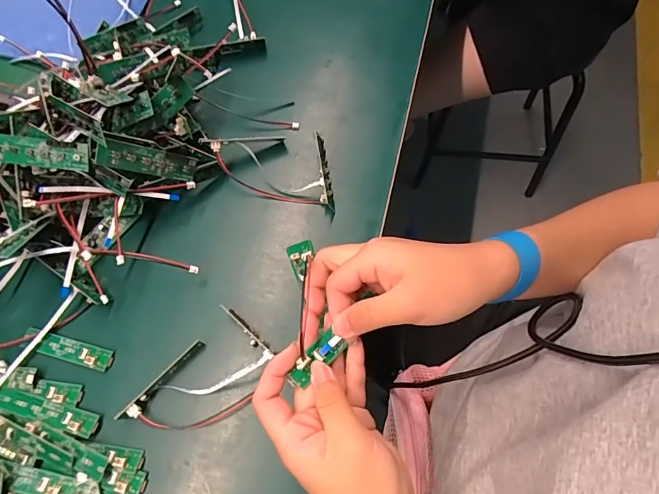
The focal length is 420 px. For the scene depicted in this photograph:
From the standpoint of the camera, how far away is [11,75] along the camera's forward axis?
496 mm

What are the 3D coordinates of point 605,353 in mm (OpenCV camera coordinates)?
(154, 60, 236)

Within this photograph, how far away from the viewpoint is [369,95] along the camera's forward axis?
46.0 centimetres

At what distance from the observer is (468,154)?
1.095 m

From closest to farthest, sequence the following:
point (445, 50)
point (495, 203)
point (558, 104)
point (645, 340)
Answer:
point (645, 340) → point (445, 50) → point (558, 104) → point (495, 203)

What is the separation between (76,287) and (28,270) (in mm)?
86

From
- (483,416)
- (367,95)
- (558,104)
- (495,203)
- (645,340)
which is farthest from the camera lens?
(495,203)

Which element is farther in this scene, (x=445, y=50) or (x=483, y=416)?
(x=445, y=50)

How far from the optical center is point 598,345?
9.55 inches

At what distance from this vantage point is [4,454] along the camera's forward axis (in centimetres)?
31.7

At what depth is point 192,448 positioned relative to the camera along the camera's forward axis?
0.321m

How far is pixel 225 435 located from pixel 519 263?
0.828 feet

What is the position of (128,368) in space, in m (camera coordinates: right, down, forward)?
(-0.171, 0.103, 0.347)

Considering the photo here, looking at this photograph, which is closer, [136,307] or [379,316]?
[379,316]

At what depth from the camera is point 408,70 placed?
46.8 centimetres

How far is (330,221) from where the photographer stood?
0.397m

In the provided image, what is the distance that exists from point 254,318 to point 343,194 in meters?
0.147

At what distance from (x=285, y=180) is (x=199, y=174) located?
0.273ft

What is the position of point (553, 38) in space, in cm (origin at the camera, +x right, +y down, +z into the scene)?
(39.2, -36.5, 74.5)

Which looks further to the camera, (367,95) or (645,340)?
(367,95)

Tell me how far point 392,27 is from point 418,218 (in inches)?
31.61

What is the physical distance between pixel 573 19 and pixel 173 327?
0.795 metres

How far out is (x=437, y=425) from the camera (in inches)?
15.60
